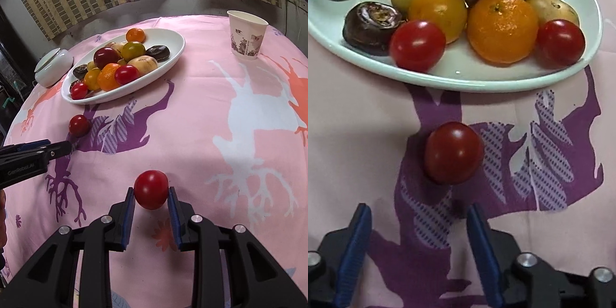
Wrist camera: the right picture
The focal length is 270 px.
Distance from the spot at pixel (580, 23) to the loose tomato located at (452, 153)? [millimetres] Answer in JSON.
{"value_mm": 165}
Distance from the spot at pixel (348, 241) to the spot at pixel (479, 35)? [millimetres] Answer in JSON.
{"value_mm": 129}
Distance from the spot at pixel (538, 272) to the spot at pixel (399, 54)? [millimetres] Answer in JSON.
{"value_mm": 116}
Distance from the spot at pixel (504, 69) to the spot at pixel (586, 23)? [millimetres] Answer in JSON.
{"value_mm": 96}
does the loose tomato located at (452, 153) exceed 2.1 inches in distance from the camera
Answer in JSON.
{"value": true}
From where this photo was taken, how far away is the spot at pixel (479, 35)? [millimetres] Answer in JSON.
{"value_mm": 146}
